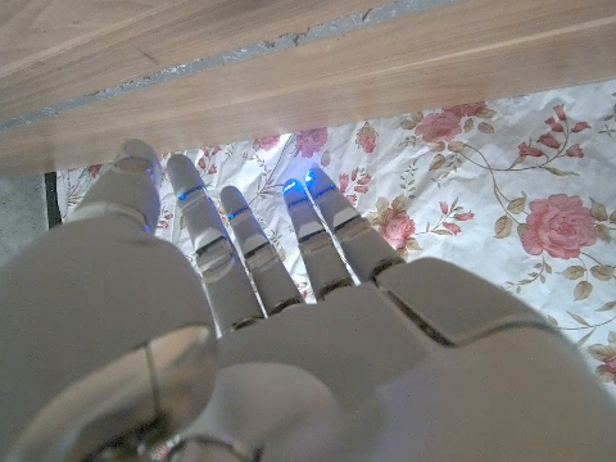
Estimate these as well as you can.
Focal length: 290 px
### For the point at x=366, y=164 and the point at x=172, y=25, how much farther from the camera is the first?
roughly 10.7 inches

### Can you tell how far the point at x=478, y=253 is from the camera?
roughly 17.1 inches

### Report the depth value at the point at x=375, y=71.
roughly 13.1 inches

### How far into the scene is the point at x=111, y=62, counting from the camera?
roughly 10.3 inches

